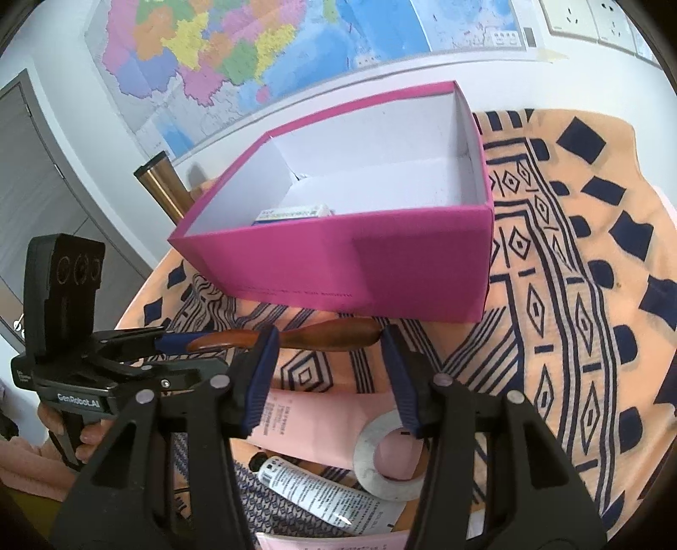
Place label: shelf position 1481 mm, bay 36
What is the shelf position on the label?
The shelf position is 1481 mm.

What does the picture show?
Black grippers are working over a patterned cloth that holds an open box, some tubes, a white ring and a wooden-handled item, with a map on the wall behind.

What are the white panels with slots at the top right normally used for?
They are used to plug in electrical devices for power.

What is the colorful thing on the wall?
It is a map.

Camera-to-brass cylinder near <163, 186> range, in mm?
441

